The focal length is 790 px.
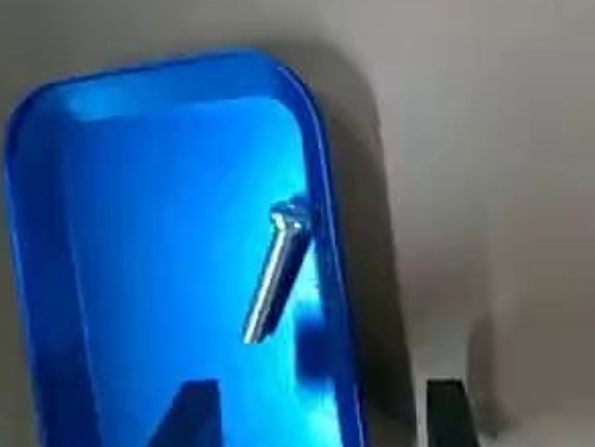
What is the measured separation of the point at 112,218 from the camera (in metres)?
0.195

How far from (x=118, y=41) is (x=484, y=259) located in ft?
0.336

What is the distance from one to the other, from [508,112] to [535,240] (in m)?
0.026

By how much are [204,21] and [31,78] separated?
0.056 meters

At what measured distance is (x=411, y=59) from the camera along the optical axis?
0.519 feet

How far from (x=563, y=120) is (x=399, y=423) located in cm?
7.4

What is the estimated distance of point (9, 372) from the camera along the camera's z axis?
230 millimetres

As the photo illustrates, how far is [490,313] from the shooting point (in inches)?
6.29

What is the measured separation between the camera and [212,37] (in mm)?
180

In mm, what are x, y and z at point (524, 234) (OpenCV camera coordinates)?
(45, 2, 154)

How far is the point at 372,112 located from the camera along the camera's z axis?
0.539 feet

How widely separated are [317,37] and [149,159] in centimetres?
5.0

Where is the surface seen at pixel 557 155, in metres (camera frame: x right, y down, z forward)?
(0.050, -0.013, 0.148)

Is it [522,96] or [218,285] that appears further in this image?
[218,285]

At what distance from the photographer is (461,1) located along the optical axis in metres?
0.151

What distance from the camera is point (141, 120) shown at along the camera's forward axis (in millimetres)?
186

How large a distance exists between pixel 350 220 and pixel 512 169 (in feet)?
0.124

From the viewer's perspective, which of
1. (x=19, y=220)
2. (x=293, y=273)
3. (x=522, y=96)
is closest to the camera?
(x=522, y=96)

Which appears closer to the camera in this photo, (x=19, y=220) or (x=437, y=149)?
(x=437, y=149)

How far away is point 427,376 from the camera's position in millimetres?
169

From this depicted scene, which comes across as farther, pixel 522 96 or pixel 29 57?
pixel 29 57

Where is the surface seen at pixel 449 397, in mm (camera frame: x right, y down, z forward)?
(27, 30, 141)

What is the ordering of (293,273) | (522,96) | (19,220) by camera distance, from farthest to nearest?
1. (19,220)
2. (293,273)
3. (522,96)
